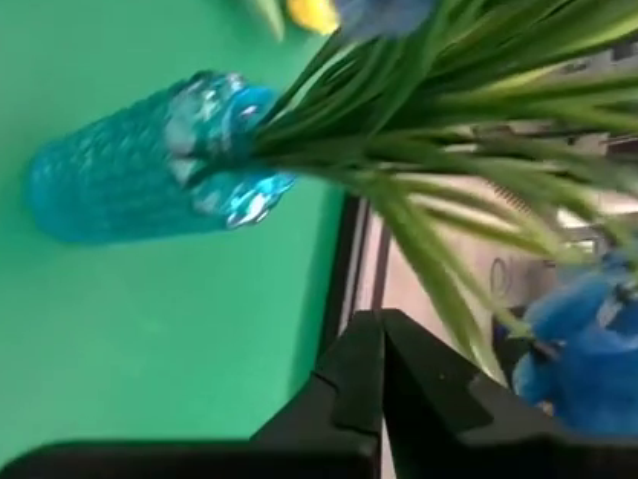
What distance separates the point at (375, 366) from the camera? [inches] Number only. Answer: 3.0
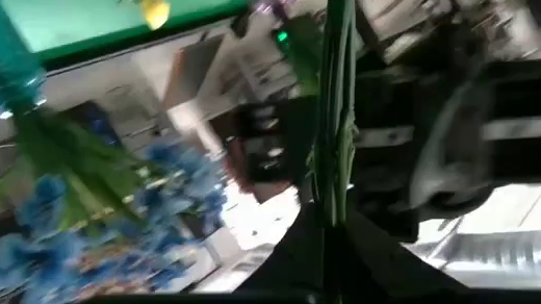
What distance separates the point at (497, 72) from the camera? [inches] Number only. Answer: 6.7
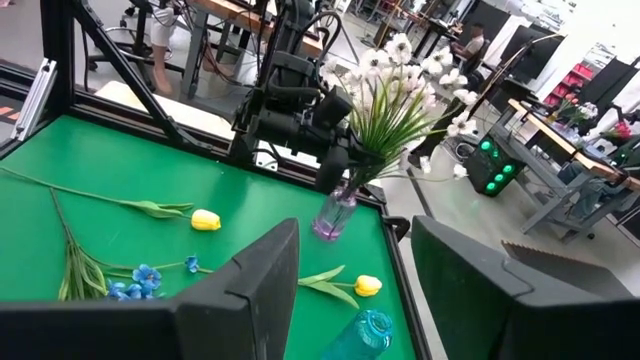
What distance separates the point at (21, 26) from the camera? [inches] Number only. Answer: 88.4
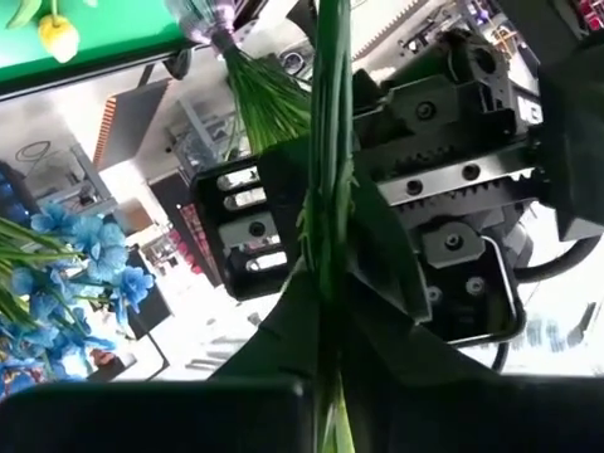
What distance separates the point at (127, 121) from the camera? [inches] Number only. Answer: 116.4
